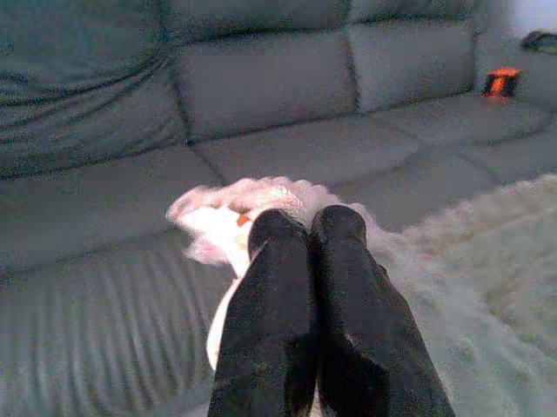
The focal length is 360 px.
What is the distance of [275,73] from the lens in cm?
96.3

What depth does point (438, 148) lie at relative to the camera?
35.85 inches

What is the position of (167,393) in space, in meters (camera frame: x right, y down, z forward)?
(-0.167, 0.272, 0.515)

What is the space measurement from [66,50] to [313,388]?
0.857 m

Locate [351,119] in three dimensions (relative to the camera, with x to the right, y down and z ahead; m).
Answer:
(0.207, -0.265, 1.062)

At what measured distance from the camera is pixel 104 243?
588 millimetres

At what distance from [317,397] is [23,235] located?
2.198ft

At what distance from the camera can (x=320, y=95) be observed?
1.032 meters

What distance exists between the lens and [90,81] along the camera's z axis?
2.478 feet

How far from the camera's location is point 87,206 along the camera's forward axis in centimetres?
65.6

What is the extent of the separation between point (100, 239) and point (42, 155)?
0.290 m

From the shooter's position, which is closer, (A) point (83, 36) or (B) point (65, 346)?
(B) point (65, 346)

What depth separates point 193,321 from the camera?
1.606 ft

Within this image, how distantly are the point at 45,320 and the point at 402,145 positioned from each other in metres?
0.830

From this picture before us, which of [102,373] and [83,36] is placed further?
[83,36]

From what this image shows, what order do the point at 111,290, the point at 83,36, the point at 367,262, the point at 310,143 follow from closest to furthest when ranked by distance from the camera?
the point at 367,262, the point at 111,290, the point at 83,36, the point at 310,143

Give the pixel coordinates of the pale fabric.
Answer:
(234, 207)

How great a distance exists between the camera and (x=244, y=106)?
0.941 m
